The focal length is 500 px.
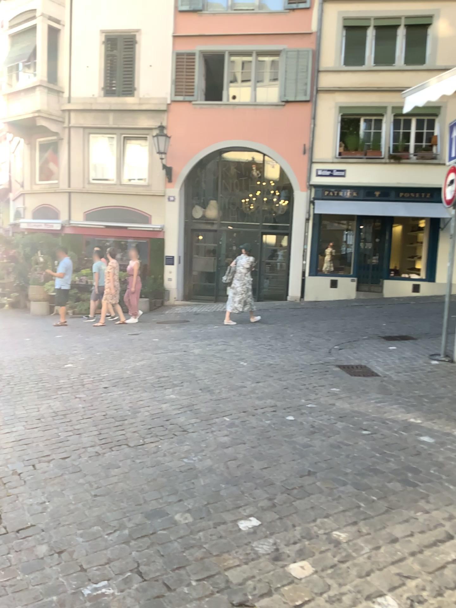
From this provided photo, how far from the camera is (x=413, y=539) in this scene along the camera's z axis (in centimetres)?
231

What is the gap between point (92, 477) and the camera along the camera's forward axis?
3.08 m

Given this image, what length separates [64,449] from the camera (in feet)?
11.7

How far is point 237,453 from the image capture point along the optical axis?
3.42 m

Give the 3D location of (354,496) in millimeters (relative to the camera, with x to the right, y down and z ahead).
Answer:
(700, 1098, 2766)

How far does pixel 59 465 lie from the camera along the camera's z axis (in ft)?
10.8

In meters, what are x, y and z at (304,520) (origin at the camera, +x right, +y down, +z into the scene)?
(0.38, 1.11, 2.50)

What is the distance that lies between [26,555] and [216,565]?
865 millimetres

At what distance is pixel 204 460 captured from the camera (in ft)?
10.8

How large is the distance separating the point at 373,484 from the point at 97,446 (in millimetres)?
1906

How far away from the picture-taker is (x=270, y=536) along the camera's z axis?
7.71 feet

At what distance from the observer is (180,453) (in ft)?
11.3

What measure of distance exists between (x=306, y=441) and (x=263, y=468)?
1.92 feet

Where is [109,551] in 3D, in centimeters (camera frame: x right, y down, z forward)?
(-53, 115, 227)

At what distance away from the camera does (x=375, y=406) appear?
4535 millimetres
